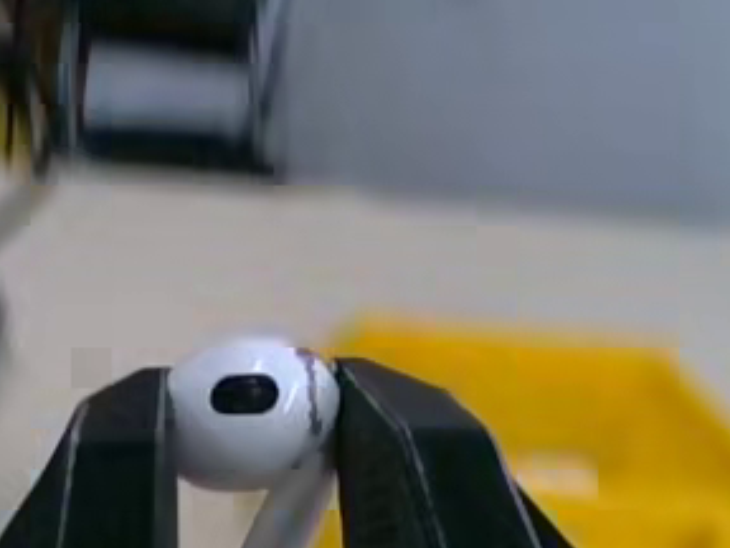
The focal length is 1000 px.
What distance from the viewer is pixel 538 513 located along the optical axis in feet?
0.24

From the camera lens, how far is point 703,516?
1.173 feet

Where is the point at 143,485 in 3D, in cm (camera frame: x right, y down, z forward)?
(-1.6, 1.5, 6.9)

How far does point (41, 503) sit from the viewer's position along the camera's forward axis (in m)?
0.07

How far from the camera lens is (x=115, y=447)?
0.07 metres

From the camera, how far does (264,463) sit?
9.3 centimetres

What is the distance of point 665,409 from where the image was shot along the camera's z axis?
432 millimetres

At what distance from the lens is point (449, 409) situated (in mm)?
85

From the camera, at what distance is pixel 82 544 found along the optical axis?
0.06m

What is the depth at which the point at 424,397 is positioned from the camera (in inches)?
3.47
